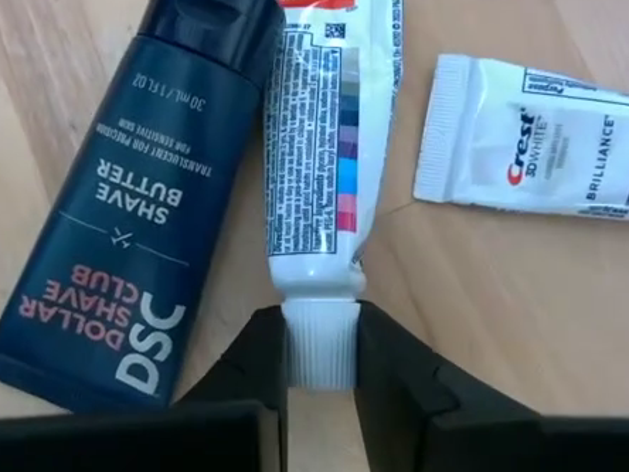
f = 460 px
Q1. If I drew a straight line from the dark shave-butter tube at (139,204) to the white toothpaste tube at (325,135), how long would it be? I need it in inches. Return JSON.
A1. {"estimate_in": 1.6}

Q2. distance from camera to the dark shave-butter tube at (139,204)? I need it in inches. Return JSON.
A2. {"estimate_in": 3.6}

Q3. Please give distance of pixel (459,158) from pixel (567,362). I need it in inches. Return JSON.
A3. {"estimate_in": 2.2}

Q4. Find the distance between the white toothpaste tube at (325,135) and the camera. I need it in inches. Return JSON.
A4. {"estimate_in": 3.7}

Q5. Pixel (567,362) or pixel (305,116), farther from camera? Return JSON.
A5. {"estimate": "pixel (567,362)"}

